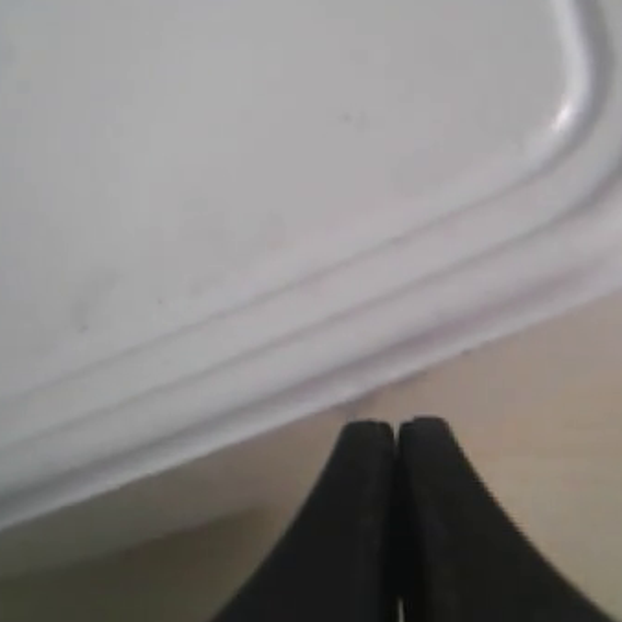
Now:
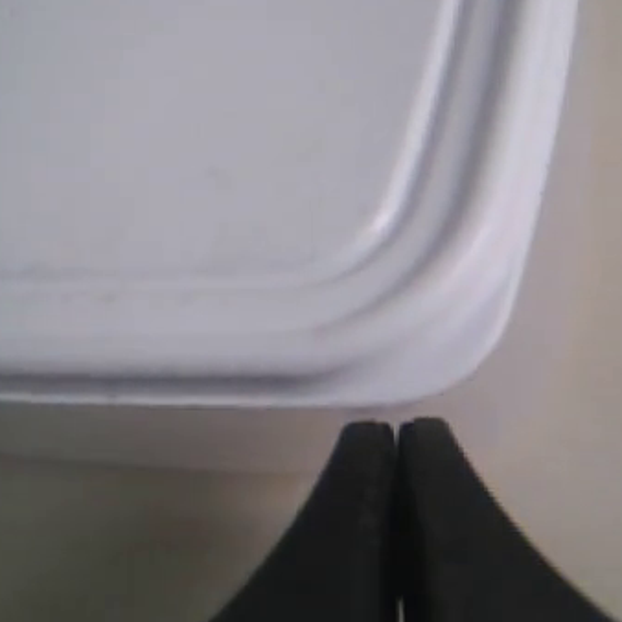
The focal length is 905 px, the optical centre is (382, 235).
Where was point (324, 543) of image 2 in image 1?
on the gripper
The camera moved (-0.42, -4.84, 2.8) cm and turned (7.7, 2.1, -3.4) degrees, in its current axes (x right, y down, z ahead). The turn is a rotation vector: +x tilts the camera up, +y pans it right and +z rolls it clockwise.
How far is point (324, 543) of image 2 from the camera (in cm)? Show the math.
Same point in image 1: it moves with the camera, so can't triangulate
Depth by eye ≈ 8.6 cm
